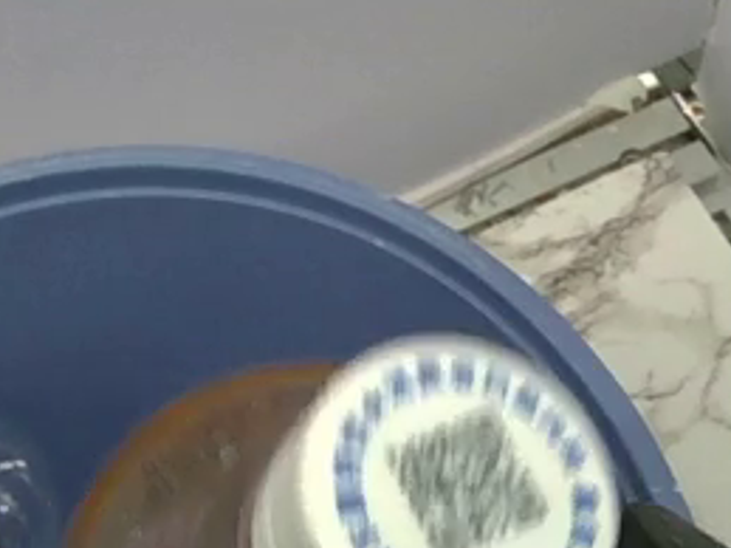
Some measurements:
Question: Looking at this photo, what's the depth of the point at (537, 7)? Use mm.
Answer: Estimated at 544 mm.

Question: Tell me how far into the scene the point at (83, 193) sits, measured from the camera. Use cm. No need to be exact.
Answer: I'd say 29 cm.

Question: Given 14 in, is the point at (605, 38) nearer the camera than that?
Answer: no

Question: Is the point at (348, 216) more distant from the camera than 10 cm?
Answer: yes

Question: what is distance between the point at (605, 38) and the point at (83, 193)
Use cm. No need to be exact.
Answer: 36 cm

